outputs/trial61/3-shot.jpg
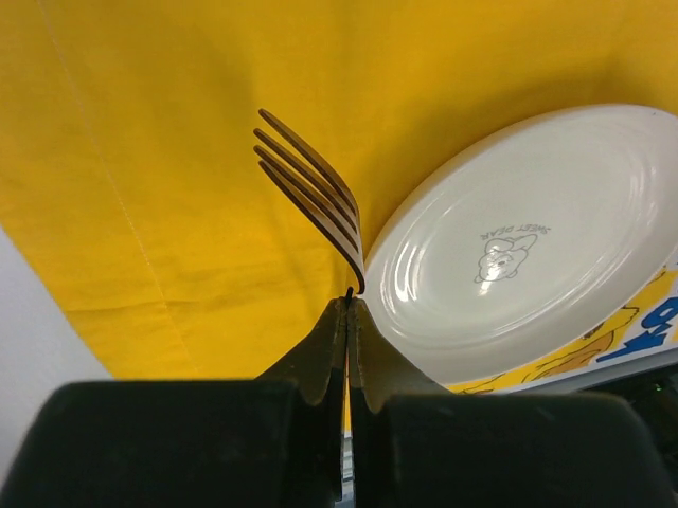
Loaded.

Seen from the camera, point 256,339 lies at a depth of 23.9 centimetres.
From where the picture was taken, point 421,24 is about 14.3 centimetres away.
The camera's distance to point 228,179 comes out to 16.5 centimetres.
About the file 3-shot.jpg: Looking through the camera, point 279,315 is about 22.9 centimetres away.
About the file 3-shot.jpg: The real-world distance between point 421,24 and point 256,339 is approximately 17.8 centimetres.
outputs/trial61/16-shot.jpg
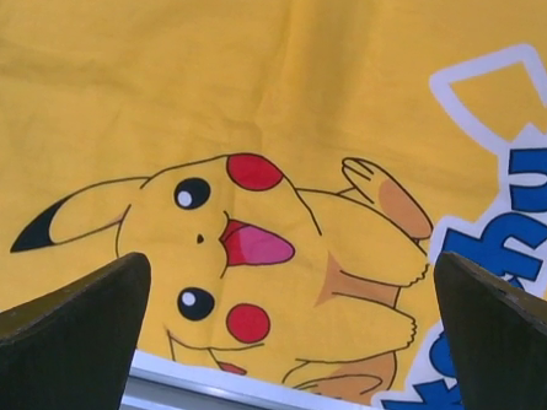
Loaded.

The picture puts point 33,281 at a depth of 38.8 centimetres.
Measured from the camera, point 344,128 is 30.8 centimetres away.
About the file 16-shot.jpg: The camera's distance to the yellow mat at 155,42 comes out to 31.1 centimetres.
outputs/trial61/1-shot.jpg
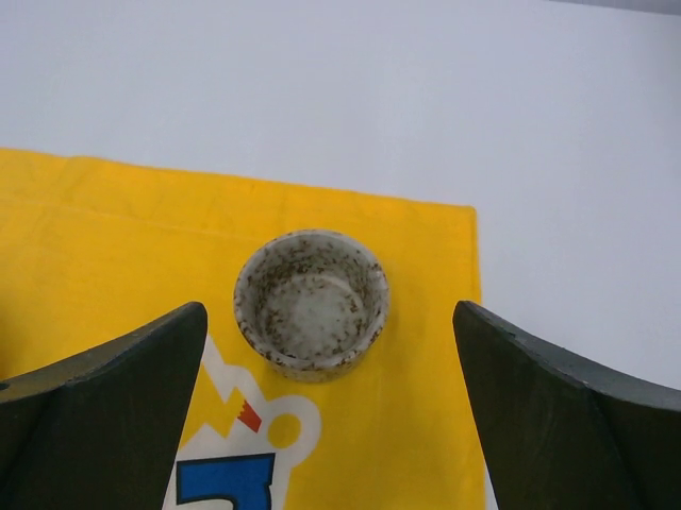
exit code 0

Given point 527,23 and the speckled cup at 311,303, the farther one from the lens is point 527,23.
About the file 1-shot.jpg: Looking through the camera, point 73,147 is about 28.9 centimetres away.
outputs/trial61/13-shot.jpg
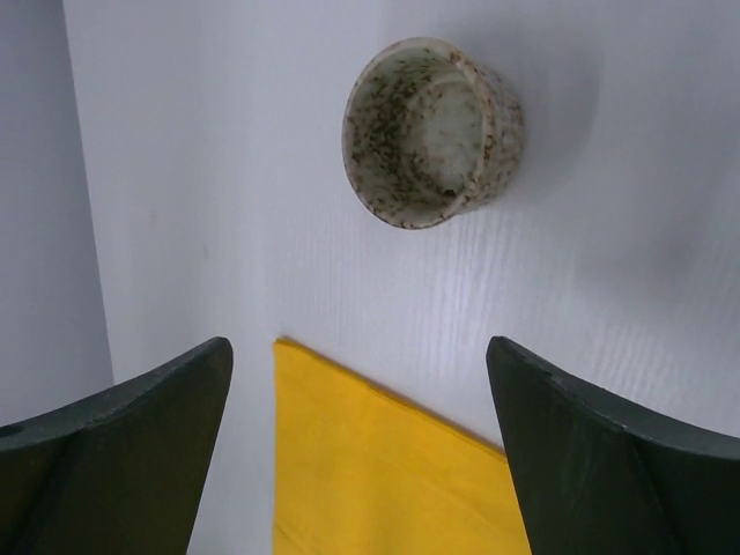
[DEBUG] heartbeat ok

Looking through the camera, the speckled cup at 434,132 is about 20.4 centimetres away.
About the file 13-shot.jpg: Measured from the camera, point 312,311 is 29.6 centimetres away.
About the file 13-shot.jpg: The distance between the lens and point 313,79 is 25.3 centimetres.
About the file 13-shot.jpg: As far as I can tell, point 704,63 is 14.2 centimetres from the camera.
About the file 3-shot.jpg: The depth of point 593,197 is 22.5 centimetres.
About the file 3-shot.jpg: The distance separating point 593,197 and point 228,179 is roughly 19.3 centimetres.
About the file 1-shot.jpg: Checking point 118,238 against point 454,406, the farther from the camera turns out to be point 118,238.
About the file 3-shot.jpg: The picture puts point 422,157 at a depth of 18.1 centimetres.
